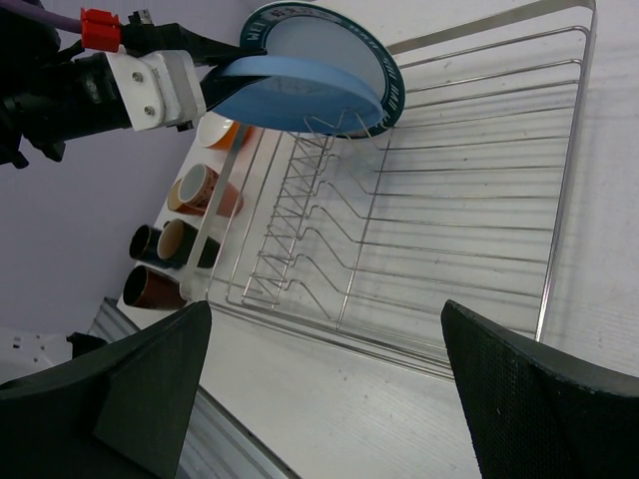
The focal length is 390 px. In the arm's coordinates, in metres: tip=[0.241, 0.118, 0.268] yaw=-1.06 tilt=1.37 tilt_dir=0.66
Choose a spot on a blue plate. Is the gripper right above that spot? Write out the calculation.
Blue plate: at (307, 95)
Spot straight below the gripper: (506, 369)
Error right in the picture ~ -0.123 m
Error up in the picture ~ 0.287 m
Picture right, in the arm's axes = (cos(yaw), sin(yaw)) = (cos(-1.06), sin(-1.06)) = (0.489, -0.872)
Picture up, in the arm's axes = (-sin(yaw), cos(yaw)) = (0.872, 0.489)
Move = error right * picture right + error up * picture up = -0.123 * (0.489, -0.872) + 0.287 * (0.872, 0.489) = (0.190, 0.248) m
Goal = tip + move = (0.241, 0.118) + (0.190, 0.248) = (0.431, 0.366) m
Distance to move = sqrt(0.190**2 + 0.248**2) = 0.312 m
Lined up (within 0.02 m)? 0.312 >= 0.02, so no
